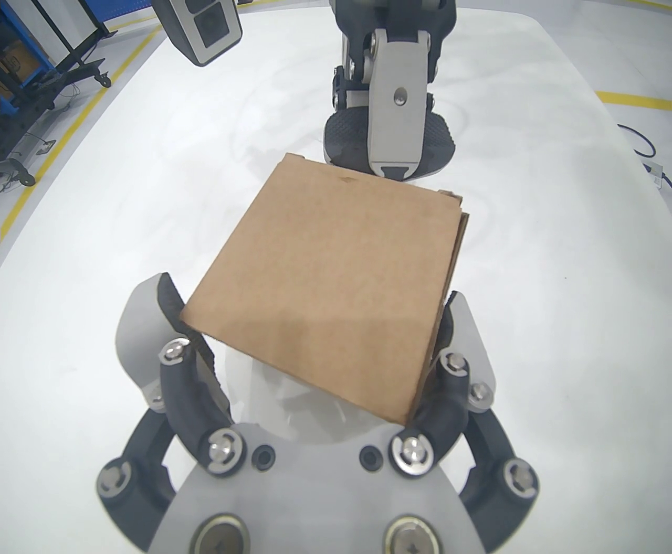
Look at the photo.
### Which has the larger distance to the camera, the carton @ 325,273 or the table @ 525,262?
Between the carton @ 325,273 and the table @ 525,262, the one lying at greater depth is the table.

